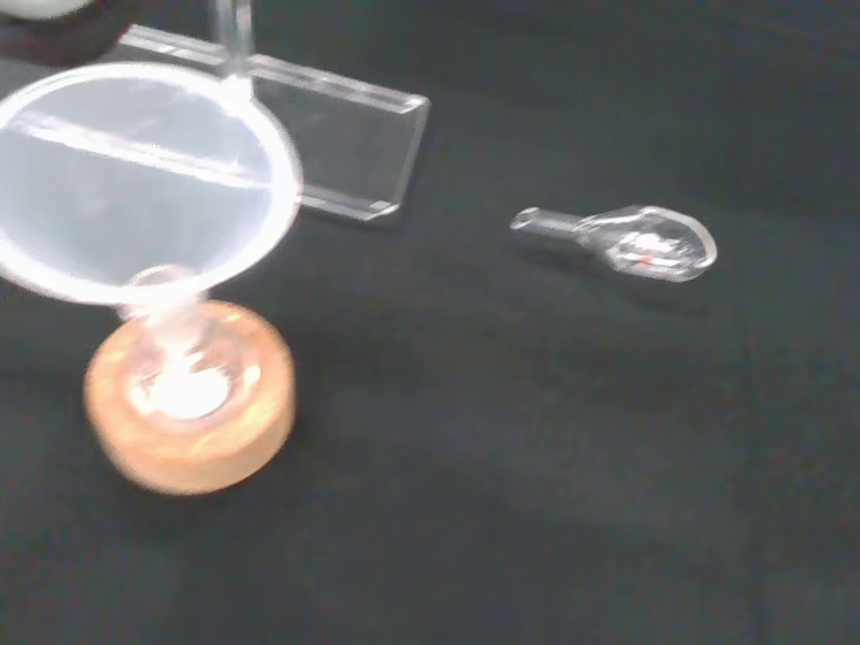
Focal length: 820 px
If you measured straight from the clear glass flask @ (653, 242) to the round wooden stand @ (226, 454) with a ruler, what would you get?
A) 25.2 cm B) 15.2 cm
A

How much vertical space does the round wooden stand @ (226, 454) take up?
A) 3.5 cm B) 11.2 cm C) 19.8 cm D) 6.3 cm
A

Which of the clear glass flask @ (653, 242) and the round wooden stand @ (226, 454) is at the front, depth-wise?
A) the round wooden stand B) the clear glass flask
A

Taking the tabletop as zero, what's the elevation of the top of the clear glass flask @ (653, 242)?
2.0 cm.

